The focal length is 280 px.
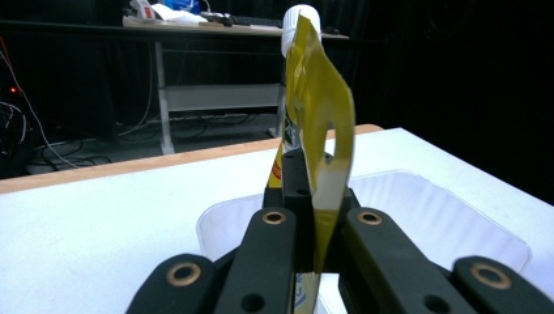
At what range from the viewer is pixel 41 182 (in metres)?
0.374

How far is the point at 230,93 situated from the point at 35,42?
98.3 cm

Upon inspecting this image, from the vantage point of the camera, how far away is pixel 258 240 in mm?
65

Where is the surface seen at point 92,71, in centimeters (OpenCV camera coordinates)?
(-84.5, -39.1, 129.0)

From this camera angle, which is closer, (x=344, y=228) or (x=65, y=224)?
(x=344, y=228)

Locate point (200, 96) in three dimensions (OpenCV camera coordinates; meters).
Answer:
(-0.445, -0.357, 1.674)

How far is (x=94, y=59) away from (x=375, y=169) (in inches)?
52.19

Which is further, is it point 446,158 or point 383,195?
point 446,158

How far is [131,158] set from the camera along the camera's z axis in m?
1.610

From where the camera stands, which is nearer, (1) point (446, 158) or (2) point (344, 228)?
(2) point (344, 228)

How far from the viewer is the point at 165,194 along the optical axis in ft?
1.200

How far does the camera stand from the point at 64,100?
1465mm

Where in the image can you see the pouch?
(316, 110)

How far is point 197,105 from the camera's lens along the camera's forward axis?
169.3 cm

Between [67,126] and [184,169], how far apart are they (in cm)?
153.7

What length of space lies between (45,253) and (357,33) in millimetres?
1448

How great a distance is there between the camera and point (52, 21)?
126.4 centimetres

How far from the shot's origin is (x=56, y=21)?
4.110 ft
